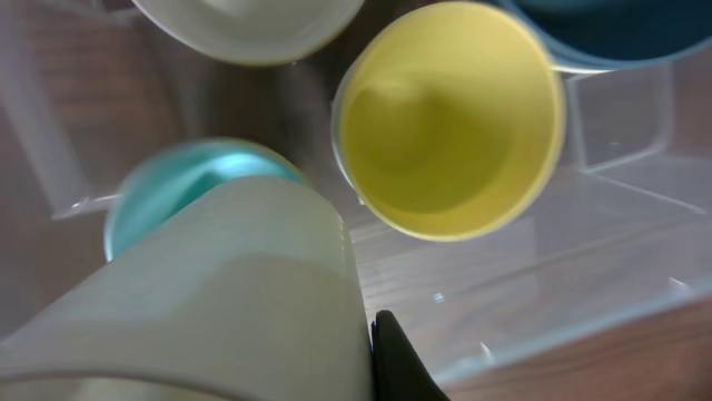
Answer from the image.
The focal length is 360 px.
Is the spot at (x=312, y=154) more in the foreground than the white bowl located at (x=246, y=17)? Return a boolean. False
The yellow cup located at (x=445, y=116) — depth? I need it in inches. I'd estimate 7.6 inches.
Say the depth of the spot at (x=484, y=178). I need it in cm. It's about 15.2 centimeters away.
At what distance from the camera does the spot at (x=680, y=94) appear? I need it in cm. It's roughly 26.6 centimeters from the lens.
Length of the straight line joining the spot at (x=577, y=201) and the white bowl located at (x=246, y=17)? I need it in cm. About 26.2 centimeters.
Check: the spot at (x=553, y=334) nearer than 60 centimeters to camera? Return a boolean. True
